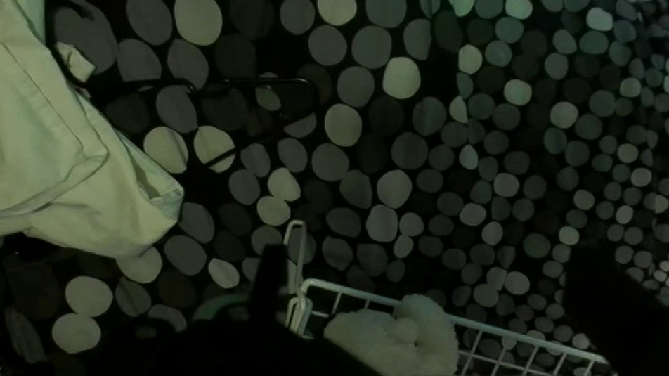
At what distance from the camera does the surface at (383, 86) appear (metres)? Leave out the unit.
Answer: 0.570
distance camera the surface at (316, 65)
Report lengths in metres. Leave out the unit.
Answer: 0.567
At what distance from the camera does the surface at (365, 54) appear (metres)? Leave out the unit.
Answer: 0.563
